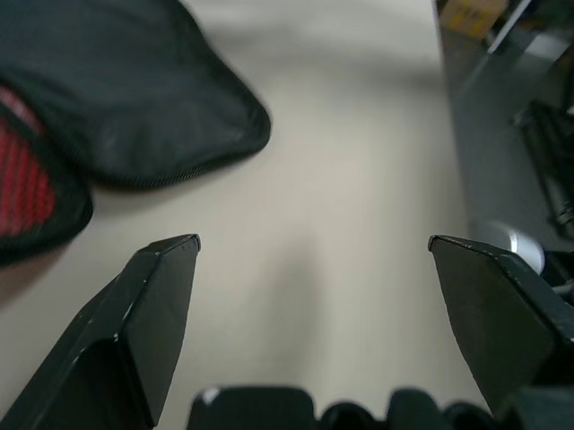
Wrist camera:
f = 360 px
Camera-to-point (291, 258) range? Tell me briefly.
Measured from the camera, point (291, 258) is 6.7 inches away.

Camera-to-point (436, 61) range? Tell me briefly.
Measured from the camera, point (436, 61) is 13.7 inches away.

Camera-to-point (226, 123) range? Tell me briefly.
Measured from the camera, point (226, 123) is 8.7 inches away.

